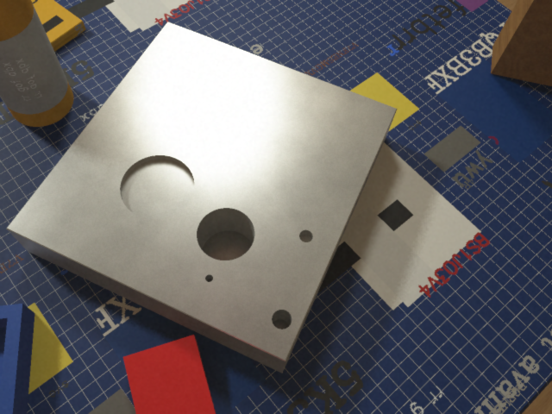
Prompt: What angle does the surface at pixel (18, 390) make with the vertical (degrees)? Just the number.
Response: 1

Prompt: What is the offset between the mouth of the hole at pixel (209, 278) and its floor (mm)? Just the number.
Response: 7

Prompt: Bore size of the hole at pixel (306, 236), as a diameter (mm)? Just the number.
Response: 8

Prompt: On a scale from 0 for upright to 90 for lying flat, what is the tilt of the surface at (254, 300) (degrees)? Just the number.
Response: 90

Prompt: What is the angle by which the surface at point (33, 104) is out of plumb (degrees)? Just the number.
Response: 0

